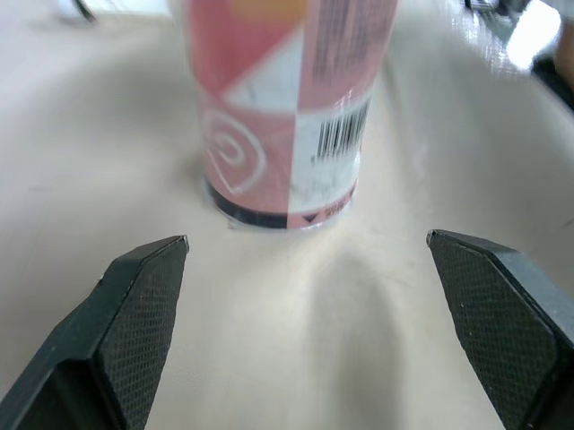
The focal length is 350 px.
Looking through the camera, the spot at (247, 193) is about 5 in away.
Between the spot at (438, 210) and the spot at (265, 56), the one that lies farther from the camera is the spot at (438, 210).
From the camera's viewpoint, the closer of the spot at (404, 124) and the spot at (273, 74) is the spot at (273, 74).
The distance between the camera and the spot at (191, 399) comes out to 4 in.
The spot at (343, 331) appears at a camera distance of 4 in.
